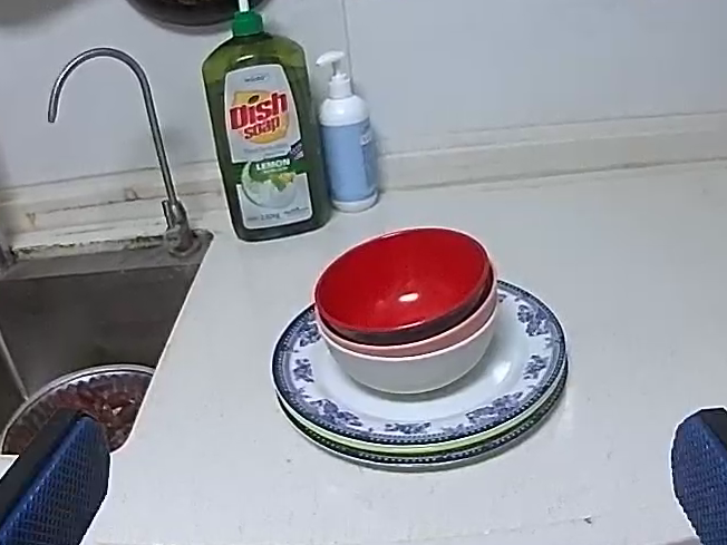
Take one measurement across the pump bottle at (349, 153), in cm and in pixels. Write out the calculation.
True span ~ 16.8 cm
Opposite edges: (336, 53), (357, 211)
Apparent span = sqrt((357 - 336)**2 + (211 - 53)**2) = 159 px
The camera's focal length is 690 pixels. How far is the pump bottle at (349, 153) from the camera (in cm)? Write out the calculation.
Distance = focal length * true span / apparent span = 690 * 16.8 / 159 = 72.9 cm
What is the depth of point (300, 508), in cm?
36.5
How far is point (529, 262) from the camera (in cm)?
60.1
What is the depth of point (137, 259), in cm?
71.3
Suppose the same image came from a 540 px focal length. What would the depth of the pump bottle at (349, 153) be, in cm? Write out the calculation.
Distance = focal length * true span / apparent span = 540 * 16.8 / 159 = 57.1 cm
